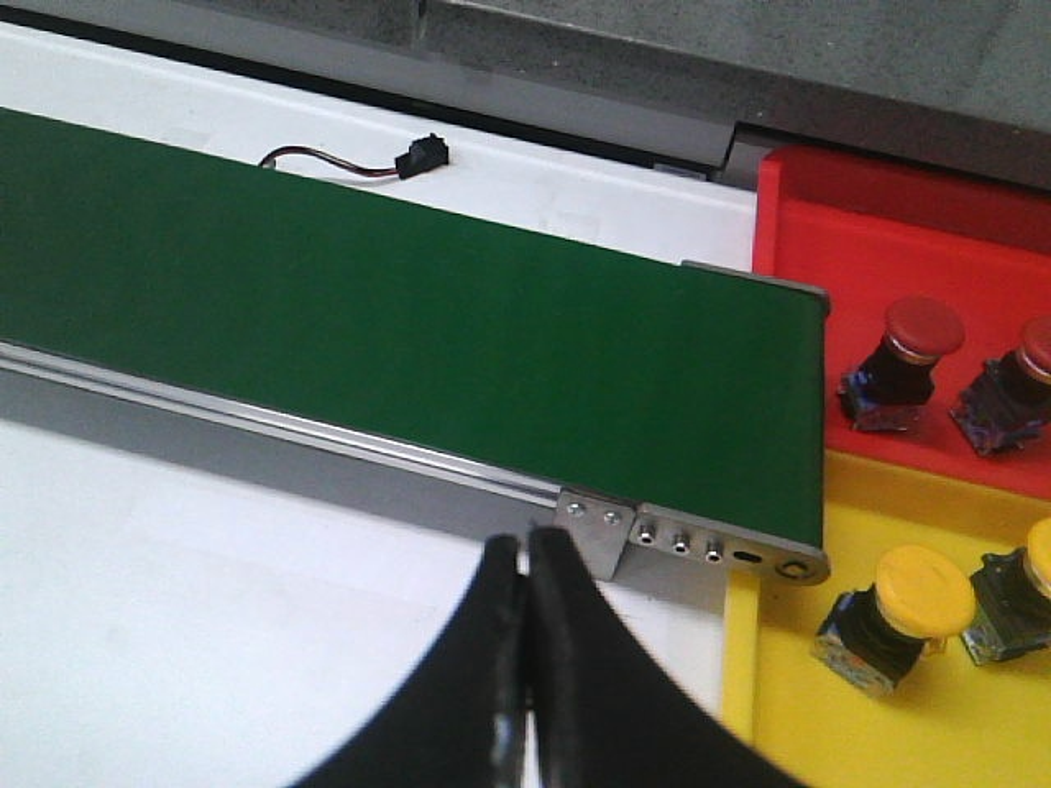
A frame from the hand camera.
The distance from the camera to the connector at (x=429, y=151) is 566 mm.
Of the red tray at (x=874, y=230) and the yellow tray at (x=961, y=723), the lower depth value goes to the yellow tray.
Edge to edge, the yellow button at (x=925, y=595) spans 37 mm.
